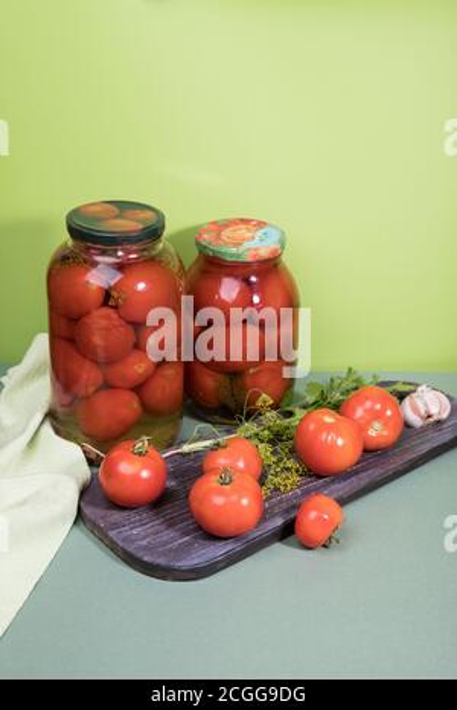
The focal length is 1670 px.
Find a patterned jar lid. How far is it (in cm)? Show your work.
Position in the image: (115, 223)
Opposite edges: (67, 223), (163, 223)
Size in pixels = 163 - 67 = 96 px
Real size ~ 9.7 cm
Distance = focal length * real size / size in pixels = 1670 * 9.7 / 96 = 168.7 cm
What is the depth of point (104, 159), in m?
1.860
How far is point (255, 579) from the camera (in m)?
1.572
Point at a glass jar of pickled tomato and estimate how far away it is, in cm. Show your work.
Position in the image: (115, 328)
Opposite edges: (111, 200), (115, 441)
Size in pixels = sqrt((115 - 111)**2 + (441 - 200)**2) = 241 px
Real size ~ 24.6 cm
Distance = focal length * real size / size in pixels = 1670 * 24.6 / 241 = 170.5 cm
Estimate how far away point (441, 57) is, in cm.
180.8
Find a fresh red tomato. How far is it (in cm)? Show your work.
Position in the image: (226, 503)
Opposite edges: (189, 498), (262, 508)
Size in pixels = sqrt((262 - 189)**2 + (508 - 498)**2) = 74 px
Real size ~ 7.0 cm
Distance = focal length * real size / size in pixels = 1670 * 7.0 / 74 = 158.0 cm
